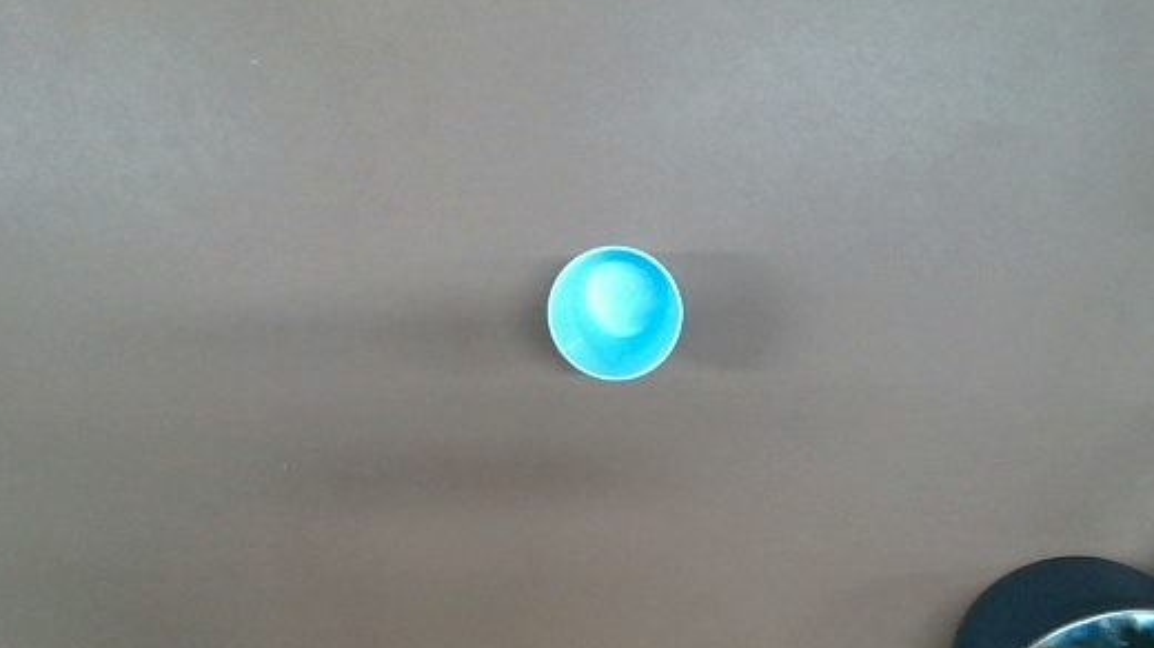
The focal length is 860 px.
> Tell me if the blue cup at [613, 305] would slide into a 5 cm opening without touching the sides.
no
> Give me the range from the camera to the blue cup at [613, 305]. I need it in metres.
0.547
